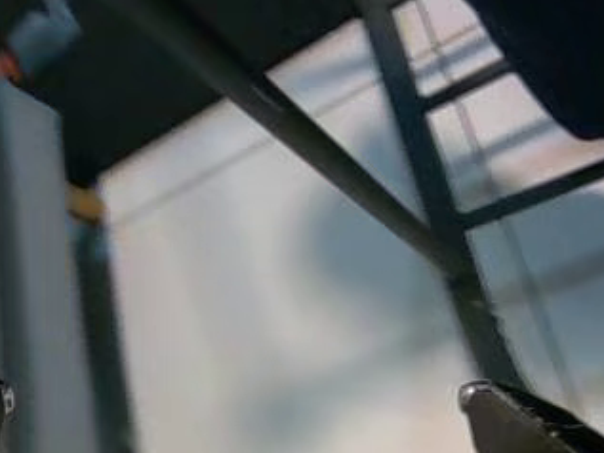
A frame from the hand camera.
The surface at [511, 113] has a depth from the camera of 79.1 centimetres.
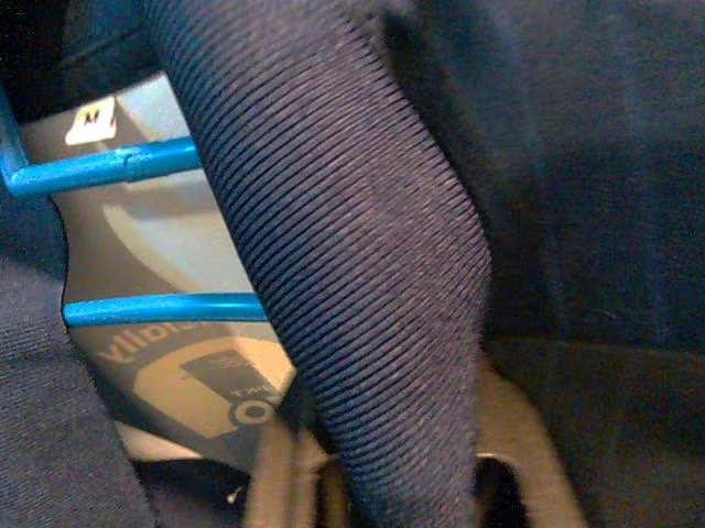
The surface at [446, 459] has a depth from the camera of 6.3 centimetres.
